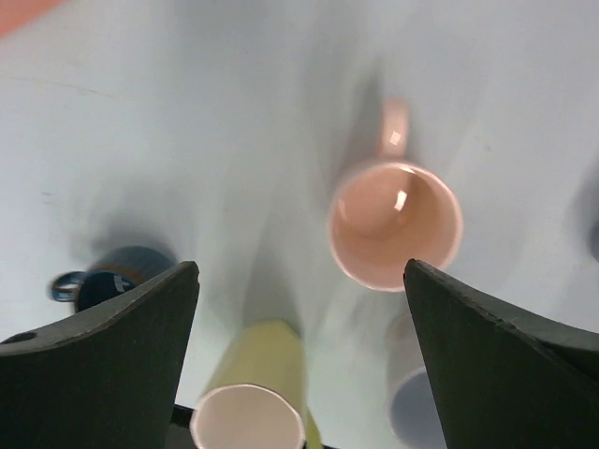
Q1. Estimate how far from the lens the point at column 486, row 372 is. In cm, please. Just the number.
A1. 8.5

Q2. depth from camera for the point at column 520, row 40
In cm, please. Just the number.
A2. 28.0

Q3. Along the viewing direction, how far away is the point at column 492, row 409? In cm, please. Just the number.
A3. 8.2

Q4. Say the depth of the point at column 310, row 168. In cm, please. Just the number.
A4. 32.1

Q5. Given the point at column 254, row 36 and the point at column 380, row 280, return the one farther from the camera.
A5. point at column 254, row 36

Q6. How far off is the point at column 68, row 191 from whoever took this picture? In cm, please. Just the number.
A6. 34.9

Q7. The point at column 254, row 36 and the point at column 520, row 40: distance? In cm, please. Just the number.
A7. 21.0

Q8. Taking depth into account, what's the distance between the point at column 380, row 280 and the point at column 486, row 372? In cm, please. Just the number.
A8. 17.0

